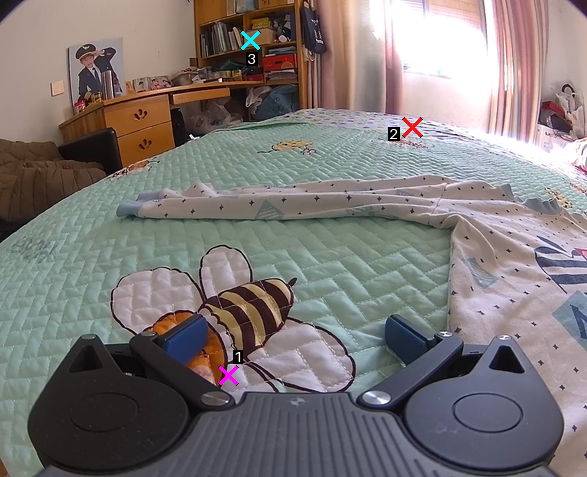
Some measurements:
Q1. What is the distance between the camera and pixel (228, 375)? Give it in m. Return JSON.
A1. {"estimate_m": 0.118}

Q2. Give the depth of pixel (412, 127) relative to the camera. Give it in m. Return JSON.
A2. {"estimate_m": 0.944}

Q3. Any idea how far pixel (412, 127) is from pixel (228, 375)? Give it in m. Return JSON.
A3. {"estimate_m": 1.114}

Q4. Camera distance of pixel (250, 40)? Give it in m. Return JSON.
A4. {"estimate_m": 1.723}

